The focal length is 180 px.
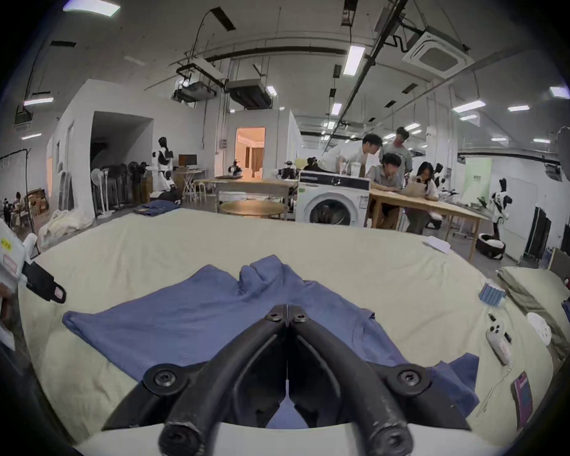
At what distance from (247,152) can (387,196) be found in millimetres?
6012

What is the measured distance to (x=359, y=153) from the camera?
1.702 meters

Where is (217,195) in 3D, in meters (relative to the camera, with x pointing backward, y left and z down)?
(-1.779, 0.723, -0.347)

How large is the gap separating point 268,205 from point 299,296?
165.6 centimetres

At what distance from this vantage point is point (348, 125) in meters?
7.216

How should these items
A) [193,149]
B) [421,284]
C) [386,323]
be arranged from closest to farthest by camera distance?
[386,323], [421,284], [193,149]

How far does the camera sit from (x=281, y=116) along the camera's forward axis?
541.0cm

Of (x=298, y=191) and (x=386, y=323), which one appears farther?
(x=298, y=191)

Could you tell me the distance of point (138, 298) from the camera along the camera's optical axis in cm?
29.1

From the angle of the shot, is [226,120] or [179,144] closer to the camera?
[179,144]

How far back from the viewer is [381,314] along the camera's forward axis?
0.320 meters

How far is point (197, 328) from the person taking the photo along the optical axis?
0.261 m

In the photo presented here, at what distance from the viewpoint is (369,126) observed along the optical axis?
749.4 centimetres

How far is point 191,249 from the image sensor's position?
54.5 cm

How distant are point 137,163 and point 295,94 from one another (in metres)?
7.369

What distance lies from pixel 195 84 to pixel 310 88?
5.360 m

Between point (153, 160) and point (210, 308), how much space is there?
3.853 meters

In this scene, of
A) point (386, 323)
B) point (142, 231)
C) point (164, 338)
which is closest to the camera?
point (164, 338)

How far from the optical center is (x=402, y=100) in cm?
558.6

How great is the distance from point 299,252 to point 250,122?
6425 mm

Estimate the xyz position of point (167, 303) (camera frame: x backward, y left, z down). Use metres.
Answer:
(-0.300, 0.250, 0.160)

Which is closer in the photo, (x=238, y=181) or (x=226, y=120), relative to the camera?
(x=238, y=181)

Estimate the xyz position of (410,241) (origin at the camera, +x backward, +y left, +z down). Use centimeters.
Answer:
(-77.0, -65.4, 6.8)
